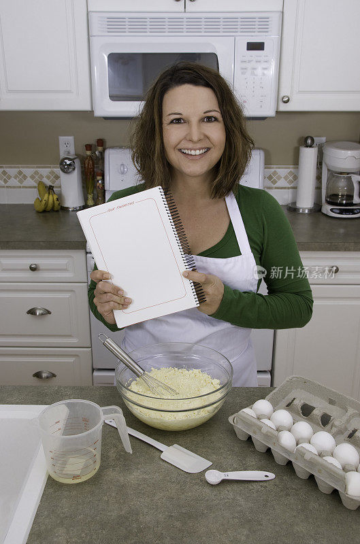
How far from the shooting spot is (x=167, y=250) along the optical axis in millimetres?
1089

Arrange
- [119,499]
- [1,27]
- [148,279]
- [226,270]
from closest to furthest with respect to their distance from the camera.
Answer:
[119,499], [148,279], [226,270], [1,27]

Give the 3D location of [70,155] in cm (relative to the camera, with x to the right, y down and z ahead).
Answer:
(-56, -60, 265)

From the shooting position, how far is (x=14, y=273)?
7.23 ft

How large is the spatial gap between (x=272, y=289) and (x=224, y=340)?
0.61 ft

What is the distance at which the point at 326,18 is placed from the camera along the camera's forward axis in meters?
2.16

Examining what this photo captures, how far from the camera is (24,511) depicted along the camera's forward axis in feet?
2.57

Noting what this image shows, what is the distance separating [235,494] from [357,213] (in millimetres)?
1848

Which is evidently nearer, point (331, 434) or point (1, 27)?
point (331, 434)

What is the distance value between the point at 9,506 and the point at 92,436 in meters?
0.25

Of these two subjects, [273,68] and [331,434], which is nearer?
[331,434]

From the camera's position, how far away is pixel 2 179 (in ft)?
8.92

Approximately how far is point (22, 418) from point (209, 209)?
711 millimetres

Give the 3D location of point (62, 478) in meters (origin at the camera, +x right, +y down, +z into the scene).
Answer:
(-0.19, 0.34, 0.85)

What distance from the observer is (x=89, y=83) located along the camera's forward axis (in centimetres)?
226

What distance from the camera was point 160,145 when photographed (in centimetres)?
132

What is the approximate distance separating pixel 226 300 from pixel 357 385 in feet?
4.52

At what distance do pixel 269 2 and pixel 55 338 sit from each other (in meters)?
1.69

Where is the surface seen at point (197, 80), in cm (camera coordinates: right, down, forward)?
(4, -46, 125)

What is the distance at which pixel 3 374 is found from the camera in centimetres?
236

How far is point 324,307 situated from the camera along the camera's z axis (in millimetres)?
2207

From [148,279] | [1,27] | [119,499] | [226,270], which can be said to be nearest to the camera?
[119,499]

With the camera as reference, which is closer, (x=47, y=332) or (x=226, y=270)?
(x=226, y=270)
